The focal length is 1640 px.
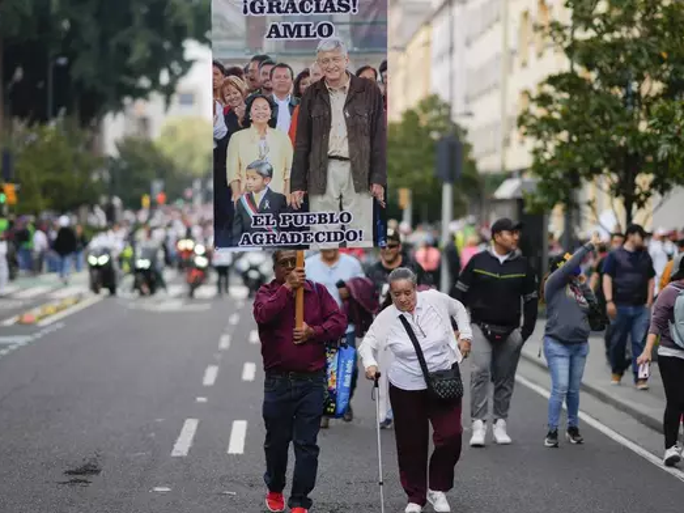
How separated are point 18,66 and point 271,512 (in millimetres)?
64548

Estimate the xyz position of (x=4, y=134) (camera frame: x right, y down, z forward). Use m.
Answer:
(-13.83, -5.01, 67.27)

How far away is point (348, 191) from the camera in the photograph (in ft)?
33.8

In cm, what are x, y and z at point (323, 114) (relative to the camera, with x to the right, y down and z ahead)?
(-11, -89, 1027)

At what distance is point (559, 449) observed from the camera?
13.7 m

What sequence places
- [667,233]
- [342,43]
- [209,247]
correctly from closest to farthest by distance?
[342,43] < [667,233] < [209,247]

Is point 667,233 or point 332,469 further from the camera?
point 667,233

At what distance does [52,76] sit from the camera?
71.5 metres

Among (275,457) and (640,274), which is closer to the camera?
(275,457)

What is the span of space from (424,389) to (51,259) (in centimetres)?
4763

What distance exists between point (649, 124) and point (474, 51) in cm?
5830

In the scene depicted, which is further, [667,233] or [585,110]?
[667,233]

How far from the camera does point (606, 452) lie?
1357 centimetres

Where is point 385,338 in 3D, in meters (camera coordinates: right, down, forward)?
(0.27, 0.51, 10.30)

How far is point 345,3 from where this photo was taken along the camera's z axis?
33.3 ft

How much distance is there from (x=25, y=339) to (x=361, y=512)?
16665mm

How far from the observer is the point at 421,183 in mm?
66294

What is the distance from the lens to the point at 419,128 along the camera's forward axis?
7029 centimetres

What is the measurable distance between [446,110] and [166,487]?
62696mm

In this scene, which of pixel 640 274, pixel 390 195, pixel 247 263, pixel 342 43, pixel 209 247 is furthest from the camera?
pixel 390 195

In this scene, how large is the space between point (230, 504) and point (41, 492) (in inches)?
53.5

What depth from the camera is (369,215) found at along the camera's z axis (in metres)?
10.4

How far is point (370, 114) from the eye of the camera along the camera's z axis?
33.5 ft
